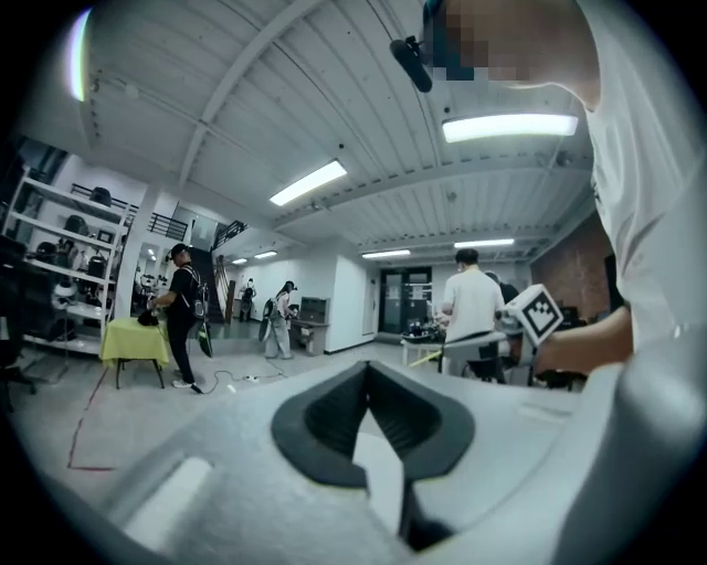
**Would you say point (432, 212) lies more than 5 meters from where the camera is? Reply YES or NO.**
NO

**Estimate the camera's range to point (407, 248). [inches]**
about 168.2 inches

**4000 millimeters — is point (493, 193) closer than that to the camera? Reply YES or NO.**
YES

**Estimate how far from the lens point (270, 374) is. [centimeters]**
about 215.9 centimeters

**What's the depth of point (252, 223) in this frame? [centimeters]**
about 303.2 centimeters

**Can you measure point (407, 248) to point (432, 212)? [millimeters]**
about 1515 millimeters

